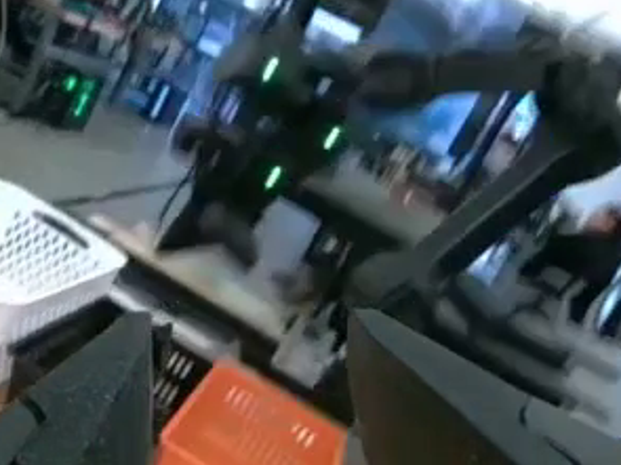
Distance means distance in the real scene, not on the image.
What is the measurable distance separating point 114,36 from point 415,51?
4797mm

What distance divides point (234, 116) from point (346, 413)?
321mm

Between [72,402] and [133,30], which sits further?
[133,30]

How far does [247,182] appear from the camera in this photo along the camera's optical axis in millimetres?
569

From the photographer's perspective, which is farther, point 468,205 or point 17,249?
point 468,205

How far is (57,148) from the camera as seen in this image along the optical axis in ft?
14.37

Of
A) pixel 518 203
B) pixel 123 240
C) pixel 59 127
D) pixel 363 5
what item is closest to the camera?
pixel 518 203

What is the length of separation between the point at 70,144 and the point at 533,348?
4132 mm

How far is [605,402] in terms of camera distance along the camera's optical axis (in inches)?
42.21

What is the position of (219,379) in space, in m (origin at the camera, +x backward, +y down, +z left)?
(-0.543, 0.117, 0.074)

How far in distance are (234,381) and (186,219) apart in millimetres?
154

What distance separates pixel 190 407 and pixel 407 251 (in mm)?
340

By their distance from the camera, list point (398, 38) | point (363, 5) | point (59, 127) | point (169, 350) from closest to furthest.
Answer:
1. point (169, 350)
2. point (398, 38)
3. point (363, 5)
4. point (59, 127)

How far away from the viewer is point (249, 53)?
1.716ft

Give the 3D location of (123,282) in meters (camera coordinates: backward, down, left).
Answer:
(-0.707, 0.054, 0.200)

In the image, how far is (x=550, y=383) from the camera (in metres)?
1.04

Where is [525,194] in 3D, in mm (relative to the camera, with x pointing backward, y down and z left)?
(-703, -37, -201)

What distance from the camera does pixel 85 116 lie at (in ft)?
16.13

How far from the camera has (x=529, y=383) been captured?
3.401ft

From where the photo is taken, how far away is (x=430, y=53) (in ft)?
1.93

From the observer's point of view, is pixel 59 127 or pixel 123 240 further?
pixel 59 127

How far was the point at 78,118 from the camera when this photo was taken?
489.0cm

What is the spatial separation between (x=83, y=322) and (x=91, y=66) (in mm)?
4770
